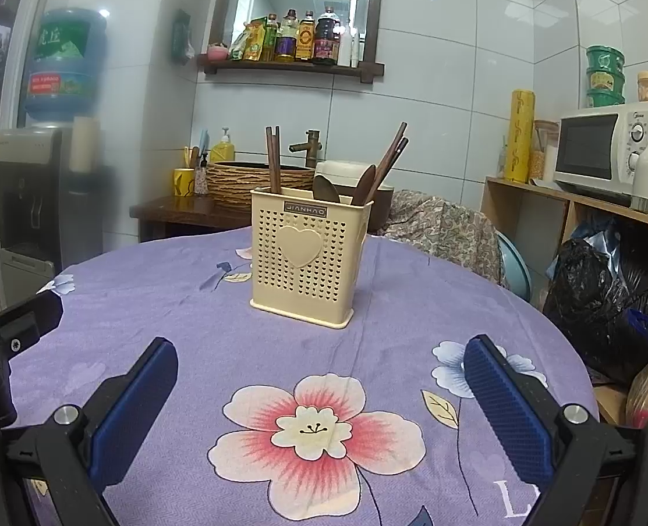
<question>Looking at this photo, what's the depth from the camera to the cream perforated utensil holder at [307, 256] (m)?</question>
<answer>The photo places the cream perforated utensil holder at [307, 256] at a depth of 0.43 metres.</answer>
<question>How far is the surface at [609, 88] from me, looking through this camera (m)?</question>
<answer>In camera coordinates, the surface at [609, 88] has a depth of 0.74 metres.</answer>
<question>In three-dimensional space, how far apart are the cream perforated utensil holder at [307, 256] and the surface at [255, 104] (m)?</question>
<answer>The estimated distance from the surface at [255, 104] to the cream perforated utensil holder at [307, 256] is 1.17 metres.</answer>
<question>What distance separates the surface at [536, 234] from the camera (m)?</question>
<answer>The depth of the surface at [536, 234] is 1.26 metres.</answer>
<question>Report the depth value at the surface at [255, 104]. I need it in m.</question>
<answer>The photo places the surface at [255, 104] at a depth of 1.36 metres.</answer>
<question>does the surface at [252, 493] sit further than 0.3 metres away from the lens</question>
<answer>no</answer>
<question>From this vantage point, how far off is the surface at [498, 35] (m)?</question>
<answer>Judging by eye, the surface at [498, 35] is 1.20 metres from the camera.</answer>
